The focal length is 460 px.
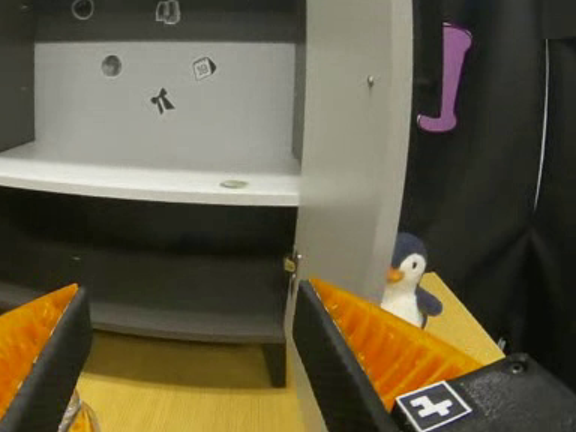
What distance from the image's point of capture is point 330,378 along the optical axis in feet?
0.395

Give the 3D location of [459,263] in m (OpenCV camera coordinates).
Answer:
(0.525, 0.181, 1.280)

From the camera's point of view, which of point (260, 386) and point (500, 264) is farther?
point (500, 264)

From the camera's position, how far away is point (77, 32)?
28.77 inches

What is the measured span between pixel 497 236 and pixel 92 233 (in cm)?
109.4

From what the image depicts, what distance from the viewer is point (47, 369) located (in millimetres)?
100

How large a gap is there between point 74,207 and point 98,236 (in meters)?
0.080

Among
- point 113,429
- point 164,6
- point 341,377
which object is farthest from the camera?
point 164,6

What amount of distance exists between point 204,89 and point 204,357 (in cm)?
53.4

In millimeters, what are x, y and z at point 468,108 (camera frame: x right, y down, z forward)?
(495, -288, 1100)

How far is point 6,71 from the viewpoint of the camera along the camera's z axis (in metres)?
0.615

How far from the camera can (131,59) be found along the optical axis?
29.92 inches

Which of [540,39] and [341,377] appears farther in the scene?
[540,39]

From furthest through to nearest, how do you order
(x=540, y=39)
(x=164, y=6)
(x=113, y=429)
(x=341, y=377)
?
1. (x=540, y=39)
2. (x=164, y=6)
3. (x=113, y=429)
4. (x=341, y=377)

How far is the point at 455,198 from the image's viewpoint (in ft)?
3.942

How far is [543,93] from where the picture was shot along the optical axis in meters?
1.073

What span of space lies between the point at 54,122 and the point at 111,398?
61.5 centimetres

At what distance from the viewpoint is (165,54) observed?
760 mm

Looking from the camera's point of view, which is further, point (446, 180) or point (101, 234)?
point (446, 180)

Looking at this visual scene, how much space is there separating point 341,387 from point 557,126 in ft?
4.117

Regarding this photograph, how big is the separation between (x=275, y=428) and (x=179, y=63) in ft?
2.330

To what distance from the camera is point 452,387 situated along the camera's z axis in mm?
90

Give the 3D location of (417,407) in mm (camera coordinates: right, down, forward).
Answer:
(31, 48, 85)
